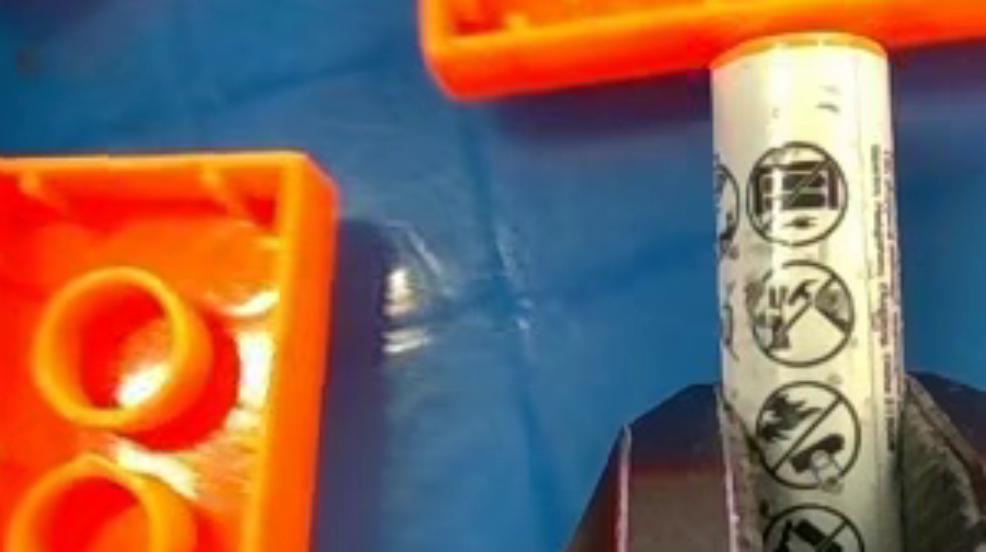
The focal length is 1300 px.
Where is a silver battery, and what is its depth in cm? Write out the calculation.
Pixel: (806, 182)
Endpoints: (725, 361), (903, 352)
Apparent span = sqrt((903 - 725)**2 + (361 - 352)**2) = 178 px
Physical span ~ 1.3 cm
Distance = focal length * physical span / apparent span = 1300 * 1.3 / 178 = 9.5 cm
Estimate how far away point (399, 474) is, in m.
0.113
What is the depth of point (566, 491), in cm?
11.2
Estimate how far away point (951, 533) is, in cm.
7.8
